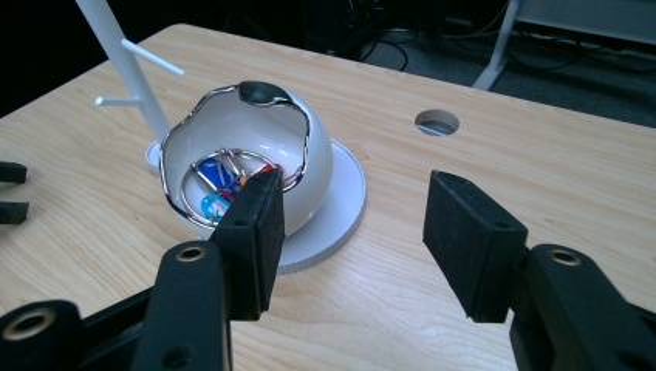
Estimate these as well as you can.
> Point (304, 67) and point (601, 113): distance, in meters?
1.454 m
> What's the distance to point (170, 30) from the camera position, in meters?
0.625 m
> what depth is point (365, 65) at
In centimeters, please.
48.5 cm
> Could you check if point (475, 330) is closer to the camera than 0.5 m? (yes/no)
Yes
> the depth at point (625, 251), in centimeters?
26.9 cm
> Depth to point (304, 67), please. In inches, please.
19.6 in
